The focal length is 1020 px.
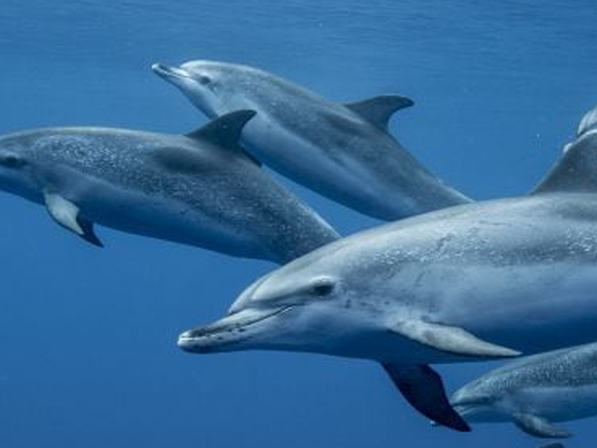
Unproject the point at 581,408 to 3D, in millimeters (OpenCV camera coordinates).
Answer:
(2171, 1411, 7611)

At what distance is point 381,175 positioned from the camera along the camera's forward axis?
6.84 metres

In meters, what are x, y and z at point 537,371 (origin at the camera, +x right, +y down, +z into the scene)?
(1.81, 1.11, 7.57)

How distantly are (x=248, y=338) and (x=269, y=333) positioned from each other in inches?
4.0

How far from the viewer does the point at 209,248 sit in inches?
265

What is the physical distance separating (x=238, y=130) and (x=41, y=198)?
1.48 m

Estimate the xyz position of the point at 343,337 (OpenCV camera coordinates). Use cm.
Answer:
(21, 52, 463)

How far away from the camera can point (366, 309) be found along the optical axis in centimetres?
453

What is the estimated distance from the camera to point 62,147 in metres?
6.74

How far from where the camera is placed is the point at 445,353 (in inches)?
168

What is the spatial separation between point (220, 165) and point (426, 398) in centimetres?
219

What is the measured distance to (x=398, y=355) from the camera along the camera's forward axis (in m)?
4.86

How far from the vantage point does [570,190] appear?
17.2 feet

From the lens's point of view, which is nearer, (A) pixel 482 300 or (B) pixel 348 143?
(A) pixel 482 300

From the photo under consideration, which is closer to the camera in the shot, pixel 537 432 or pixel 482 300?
pixel 482 300

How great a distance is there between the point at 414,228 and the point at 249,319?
0.95 meters

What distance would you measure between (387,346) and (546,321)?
745 millimetres

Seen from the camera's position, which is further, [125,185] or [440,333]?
[125,185]

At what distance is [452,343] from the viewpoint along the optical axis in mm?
4251

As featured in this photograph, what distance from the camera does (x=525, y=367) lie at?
25.1ft

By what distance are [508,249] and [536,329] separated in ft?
1.31
